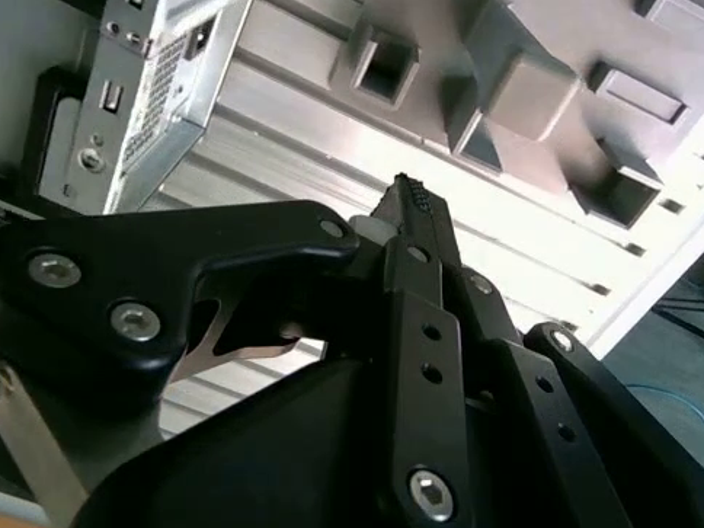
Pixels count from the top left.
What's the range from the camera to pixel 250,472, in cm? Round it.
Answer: Roughly 7 cm
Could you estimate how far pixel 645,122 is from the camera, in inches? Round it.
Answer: Roughly 14 in
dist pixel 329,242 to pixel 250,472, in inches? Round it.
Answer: Roughly 2 in
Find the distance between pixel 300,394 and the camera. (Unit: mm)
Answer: Roughly 80 mm
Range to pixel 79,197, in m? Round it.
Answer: Roughly 0.22 m
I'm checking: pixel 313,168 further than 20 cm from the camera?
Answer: Yes
